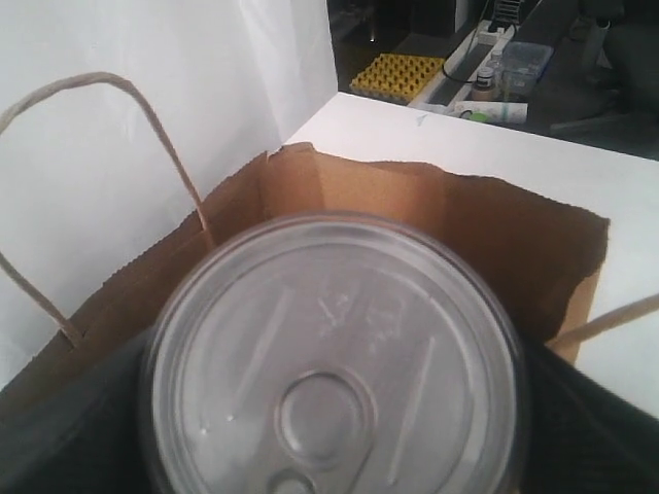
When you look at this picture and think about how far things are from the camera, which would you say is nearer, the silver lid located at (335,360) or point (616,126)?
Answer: Closer: the silver lid located at (335,360)
